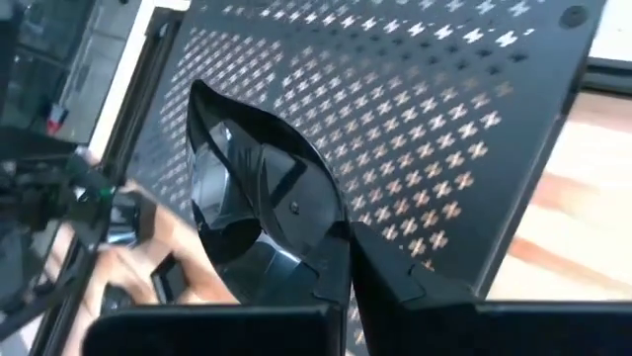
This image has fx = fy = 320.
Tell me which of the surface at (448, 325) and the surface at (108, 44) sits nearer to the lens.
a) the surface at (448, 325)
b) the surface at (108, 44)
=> a)
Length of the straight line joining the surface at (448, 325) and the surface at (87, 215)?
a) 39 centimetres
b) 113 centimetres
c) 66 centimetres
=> c)
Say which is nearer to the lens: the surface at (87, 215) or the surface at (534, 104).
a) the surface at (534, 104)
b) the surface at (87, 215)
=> a)
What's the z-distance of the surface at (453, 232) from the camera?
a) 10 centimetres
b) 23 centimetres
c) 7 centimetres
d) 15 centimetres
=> d)
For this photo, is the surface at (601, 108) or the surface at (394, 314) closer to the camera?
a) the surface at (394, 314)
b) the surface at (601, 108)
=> a)
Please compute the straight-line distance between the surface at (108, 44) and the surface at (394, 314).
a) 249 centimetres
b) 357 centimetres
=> b)
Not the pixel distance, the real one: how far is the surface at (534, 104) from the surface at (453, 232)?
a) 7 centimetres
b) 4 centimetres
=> a)
